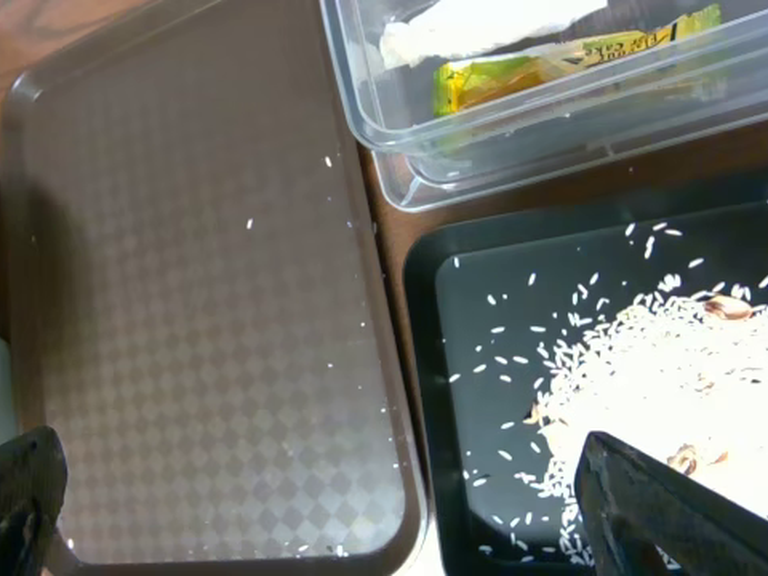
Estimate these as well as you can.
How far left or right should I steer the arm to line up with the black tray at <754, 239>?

8.0 in to the right

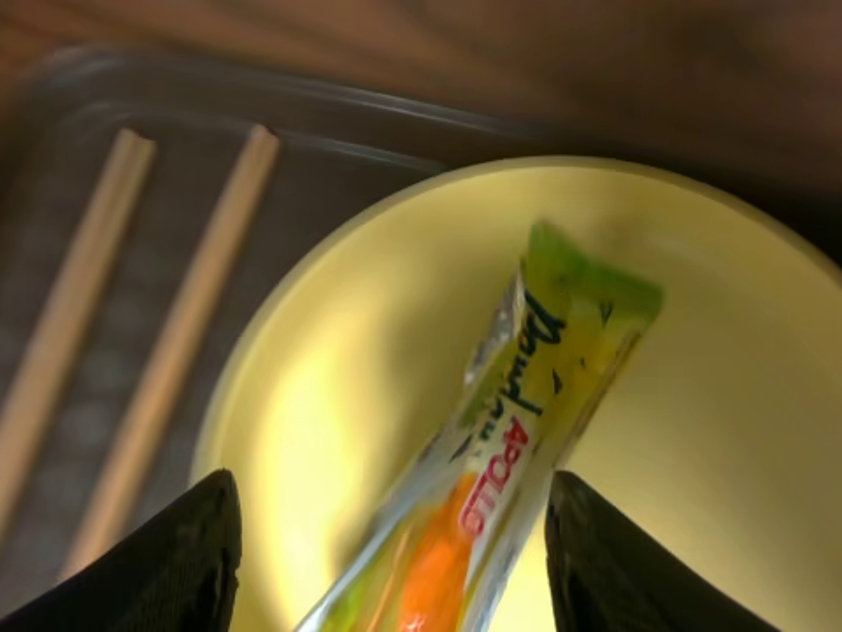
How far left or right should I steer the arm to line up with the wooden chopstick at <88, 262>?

3.7 in to the left

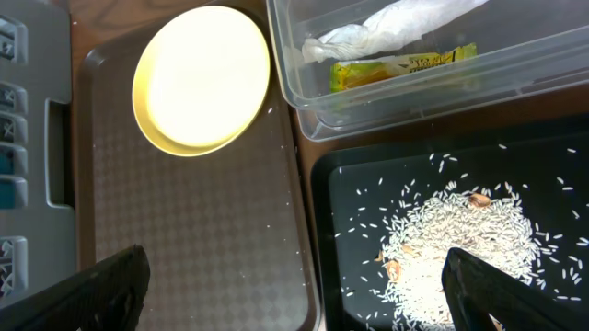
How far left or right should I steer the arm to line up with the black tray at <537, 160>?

8.3 in to the right

